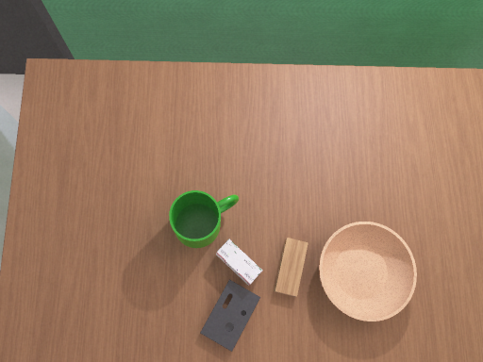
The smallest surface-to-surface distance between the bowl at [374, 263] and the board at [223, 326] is 95 millimeters.
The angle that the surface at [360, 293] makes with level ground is 0 degrees.
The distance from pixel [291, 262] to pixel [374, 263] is 134 millimeters.
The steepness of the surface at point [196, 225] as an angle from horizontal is 0 degrees.
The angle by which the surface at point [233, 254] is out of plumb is 90 degrees.
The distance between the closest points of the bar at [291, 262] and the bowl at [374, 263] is 26 millimeters.
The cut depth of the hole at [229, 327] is 6 millimeters.
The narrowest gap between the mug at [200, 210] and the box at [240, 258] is 18 millimeters.
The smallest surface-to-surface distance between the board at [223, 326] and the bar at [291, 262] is 24 millimeters.
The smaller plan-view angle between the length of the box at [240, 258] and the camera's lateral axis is 43 degrees.
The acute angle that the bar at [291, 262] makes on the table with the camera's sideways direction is 76 degrees.
